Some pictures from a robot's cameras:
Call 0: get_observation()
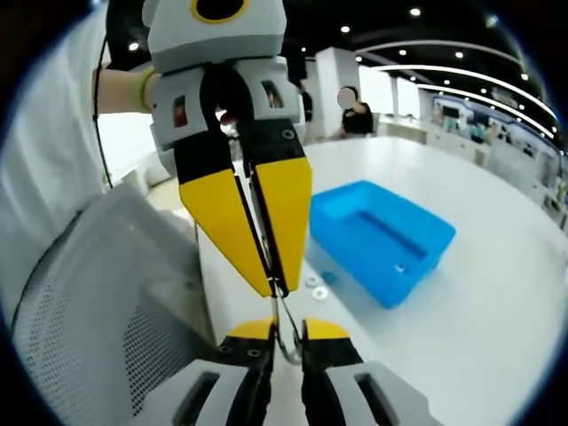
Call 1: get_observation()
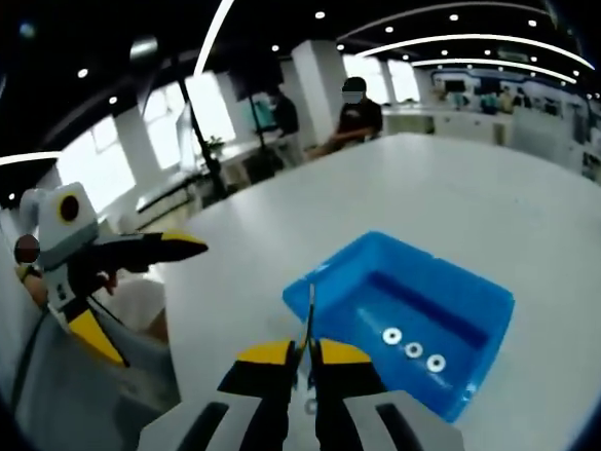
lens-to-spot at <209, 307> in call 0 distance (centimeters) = 18
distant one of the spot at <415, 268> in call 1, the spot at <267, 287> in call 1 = spot at <267, 287> in call 1
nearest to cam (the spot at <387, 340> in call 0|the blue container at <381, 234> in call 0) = spot at <387, 340> in call 0
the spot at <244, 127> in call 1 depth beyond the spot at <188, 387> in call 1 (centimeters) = 366
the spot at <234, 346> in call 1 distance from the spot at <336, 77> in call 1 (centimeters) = 410
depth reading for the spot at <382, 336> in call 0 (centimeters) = 13
